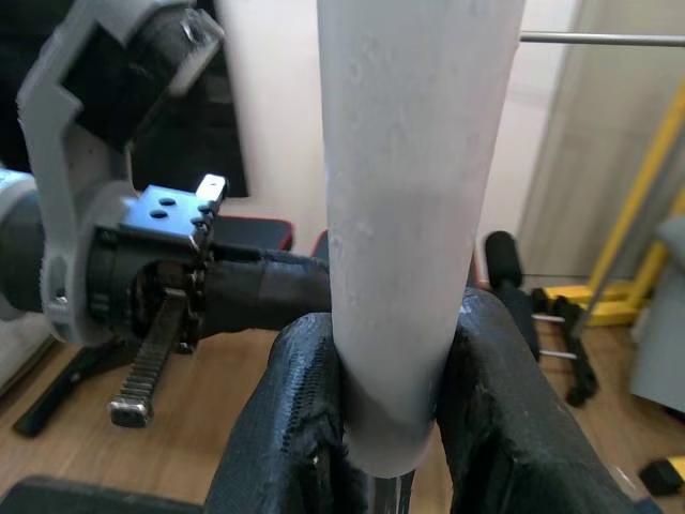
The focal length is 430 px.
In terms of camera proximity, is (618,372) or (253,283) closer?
(253,283)

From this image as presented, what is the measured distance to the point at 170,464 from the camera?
874 mm

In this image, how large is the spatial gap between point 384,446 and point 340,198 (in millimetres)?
49

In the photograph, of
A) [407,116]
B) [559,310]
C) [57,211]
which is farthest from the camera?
[559,310]

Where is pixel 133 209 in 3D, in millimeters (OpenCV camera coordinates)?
(-72, -15, 147)

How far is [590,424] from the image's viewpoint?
2.924ft

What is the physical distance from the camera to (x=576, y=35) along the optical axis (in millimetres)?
793

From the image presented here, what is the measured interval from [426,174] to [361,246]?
0.045ft

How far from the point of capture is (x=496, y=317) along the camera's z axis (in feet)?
0.265

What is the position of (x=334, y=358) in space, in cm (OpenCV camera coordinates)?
(-0.2, 1.9, 7.7)

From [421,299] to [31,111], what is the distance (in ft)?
0.376

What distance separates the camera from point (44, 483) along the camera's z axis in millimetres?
775

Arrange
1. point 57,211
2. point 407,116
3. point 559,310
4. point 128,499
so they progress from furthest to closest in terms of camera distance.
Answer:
point 559,310
point 128,499
point 57,211
point 407,116

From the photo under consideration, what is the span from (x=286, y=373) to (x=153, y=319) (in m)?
0.092

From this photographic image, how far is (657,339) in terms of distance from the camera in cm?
89.4

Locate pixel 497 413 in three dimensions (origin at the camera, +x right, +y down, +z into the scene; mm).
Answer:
(22, 23, 62)

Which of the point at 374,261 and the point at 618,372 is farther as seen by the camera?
the point at 618,372

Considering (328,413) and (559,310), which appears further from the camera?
(559,310)

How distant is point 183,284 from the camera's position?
0.150 metres

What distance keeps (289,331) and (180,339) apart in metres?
0.079

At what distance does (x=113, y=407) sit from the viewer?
11.6cm

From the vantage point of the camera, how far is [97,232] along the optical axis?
14.1 cm

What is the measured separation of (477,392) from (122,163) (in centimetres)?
13.8
